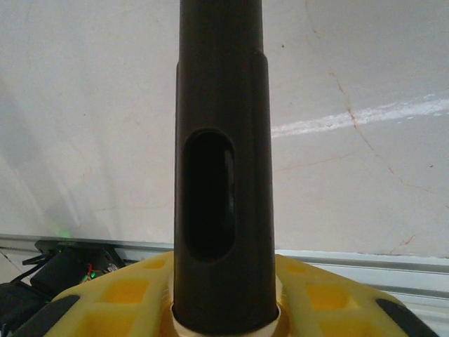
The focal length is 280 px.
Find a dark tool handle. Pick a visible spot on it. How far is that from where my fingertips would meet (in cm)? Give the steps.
Where the fingertips would meet: at (227, 267), depth ≈ 9.4 cm
Dark tool handle: at (225, 288), depth ≈ 5.7 cm
Forward = object depth - fingertip depth = 5.7 - 9.4 = -3.7 cm
Right of the fingertips ≈ -0.1 cm
Down from the fingertips ≈ -0.9 cm
Total distance = √(forward² + right² + down²) = √((-3.7)² + (-0.1)² + (-0.9)²) = 3.8 cm
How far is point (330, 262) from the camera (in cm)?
23.8
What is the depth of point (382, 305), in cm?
6.4
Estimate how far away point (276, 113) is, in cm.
18.0
